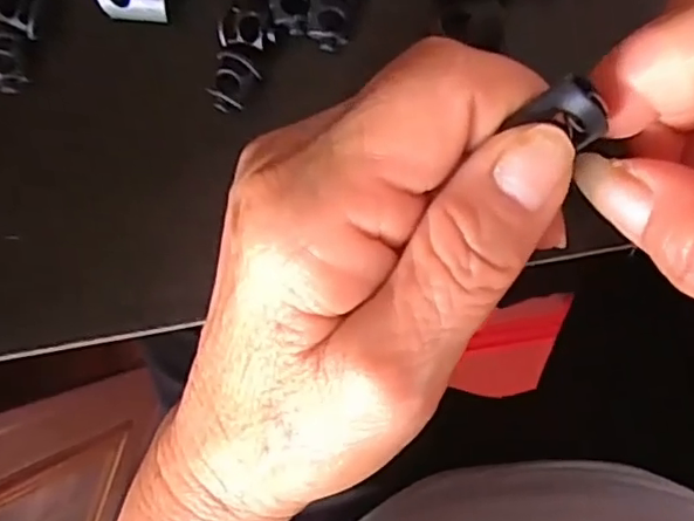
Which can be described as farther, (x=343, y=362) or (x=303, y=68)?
(x=303, y=68)

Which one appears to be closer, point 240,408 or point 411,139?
point 411,139

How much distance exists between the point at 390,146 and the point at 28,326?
0.19m

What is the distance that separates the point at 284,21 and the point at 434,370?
0.12m

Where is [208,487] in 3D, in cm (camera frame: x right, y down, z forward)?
(-3.2, 5.4, 15.9)

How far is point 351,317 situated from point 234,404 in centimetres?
3.7

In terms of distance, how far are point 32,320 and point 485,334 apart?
272 mm

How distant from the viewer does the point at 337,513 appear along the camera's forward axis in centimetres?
37.3

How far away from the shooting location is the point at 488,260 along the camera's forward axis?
0.13 metres

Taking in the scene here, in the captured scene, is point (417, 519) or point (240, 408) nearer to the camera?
point (240, 408)

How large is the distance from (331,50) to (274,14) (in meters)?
0.02

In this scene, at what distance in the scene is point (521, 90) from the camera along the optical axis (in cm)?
13.5

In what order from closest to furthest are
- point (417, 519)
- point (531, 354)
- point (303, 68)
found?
point (303, 68) → point (417, 519) → point (531, 354)

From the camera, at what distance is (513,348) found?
0.44 metres

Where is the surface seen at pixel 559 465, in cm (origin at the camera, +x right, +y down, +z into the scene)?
(10.6, 10.2, 31.9)

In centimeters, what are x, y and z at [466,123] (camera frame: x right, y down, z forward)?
(2.3, -2.6, 12.9)

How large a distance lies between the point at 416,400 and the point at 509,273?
31 mm

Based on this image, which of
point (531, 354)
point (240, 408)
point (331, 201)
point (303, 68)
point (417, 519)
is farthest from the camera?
point (531, 354)

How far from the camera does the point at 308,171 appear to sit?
12.9 cm

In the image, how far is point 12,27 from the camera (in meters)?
0.21

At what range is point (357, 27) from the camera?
0.658ft

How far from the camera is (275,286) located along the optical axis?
0.13 metres

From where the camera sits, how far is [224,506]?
16.0cm
